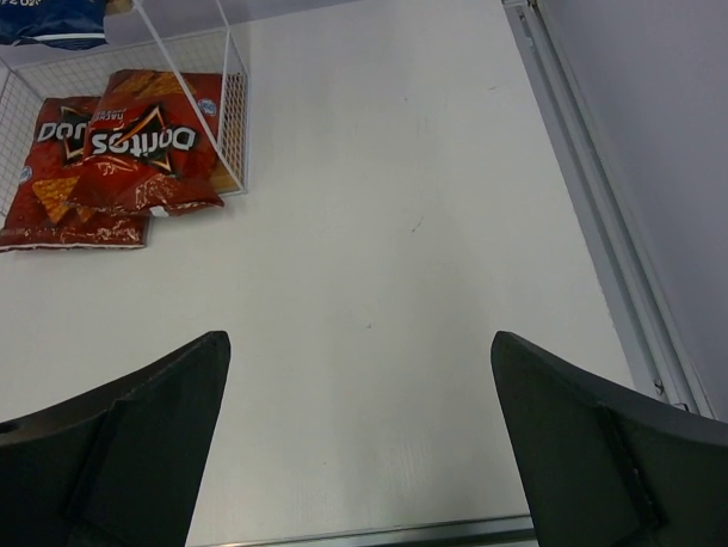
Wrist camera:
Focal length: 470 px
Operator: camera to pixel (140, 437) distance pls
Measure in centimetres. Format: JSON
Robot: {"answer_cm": 9.1}
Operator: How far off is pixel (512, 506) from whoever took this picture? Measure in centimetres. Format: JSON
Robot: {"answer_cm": 39.8}
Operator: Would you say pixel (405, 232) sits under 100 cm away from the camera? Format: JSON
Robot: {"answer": true}
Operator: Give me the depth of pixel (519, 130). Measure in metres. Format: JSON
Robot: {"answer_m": 0.567}
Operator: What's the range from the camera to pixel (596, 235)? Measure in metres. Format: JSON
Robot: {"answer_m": 0.501}
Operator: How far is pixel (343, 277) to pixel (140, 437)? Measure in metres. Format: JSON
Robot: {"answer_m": 0.420}
